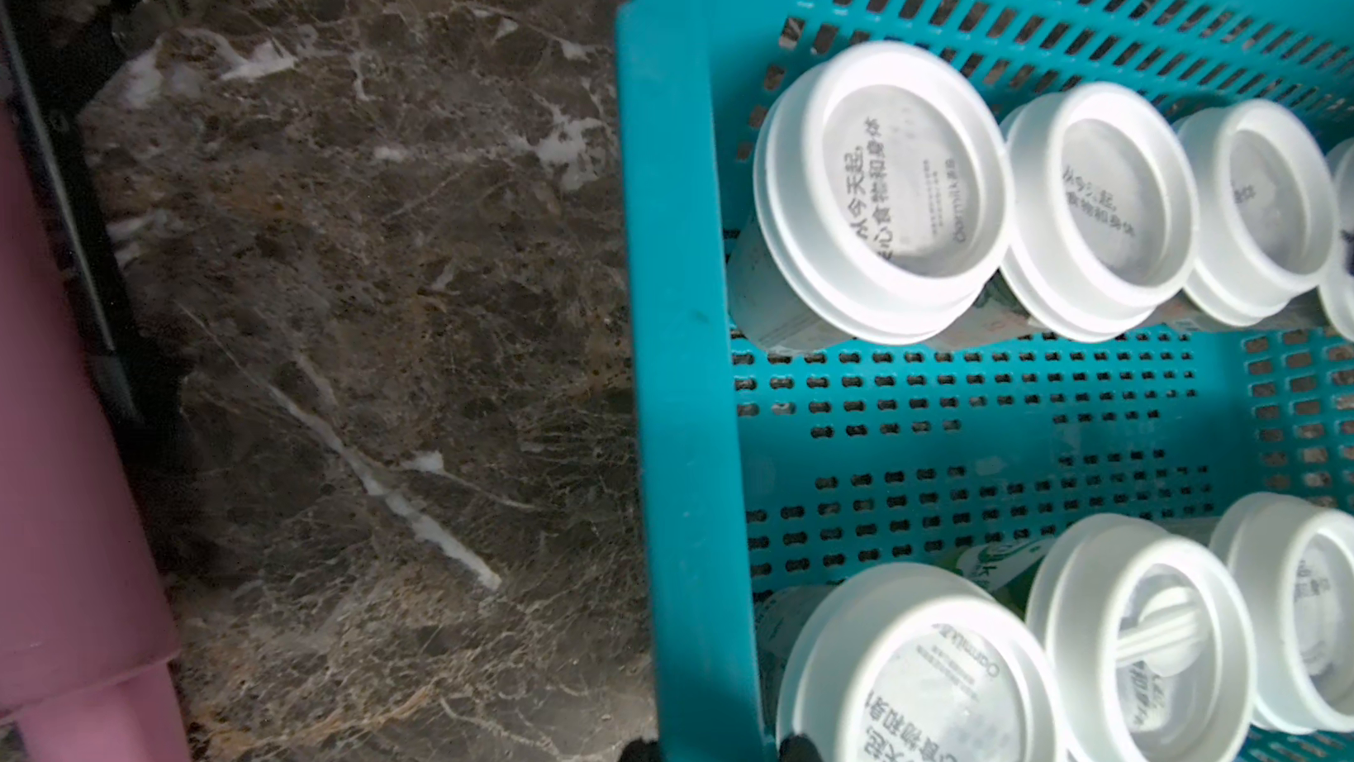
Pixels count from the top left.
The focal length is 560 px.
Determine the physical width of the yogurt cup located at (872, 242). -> 6.8 centimetres
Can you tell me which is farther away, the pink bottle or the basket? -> The basket
